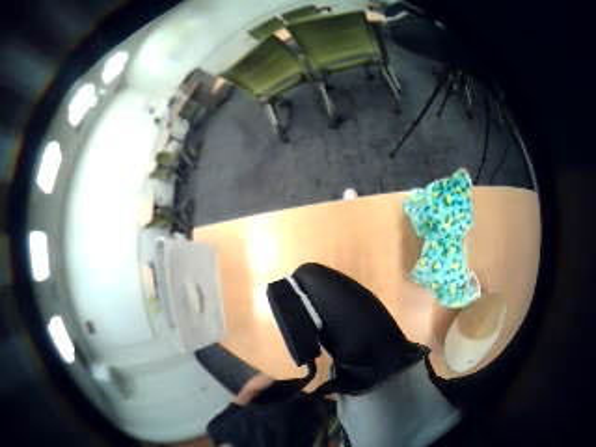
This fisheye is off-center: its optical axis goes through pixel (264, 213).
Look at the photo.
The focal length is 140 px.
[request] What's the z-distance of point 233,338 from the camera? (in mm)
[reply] Approximately 369 millimetres
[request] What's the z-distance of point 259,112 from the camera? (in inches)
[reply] Approximately 61.3 inches
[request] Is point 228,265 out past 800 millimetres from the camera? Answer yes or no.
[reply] No
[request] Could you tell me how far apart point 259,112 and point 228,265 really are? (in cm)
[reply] Approximately 182.3 centimetres
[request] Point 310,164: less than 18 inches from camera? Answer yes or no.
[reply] No
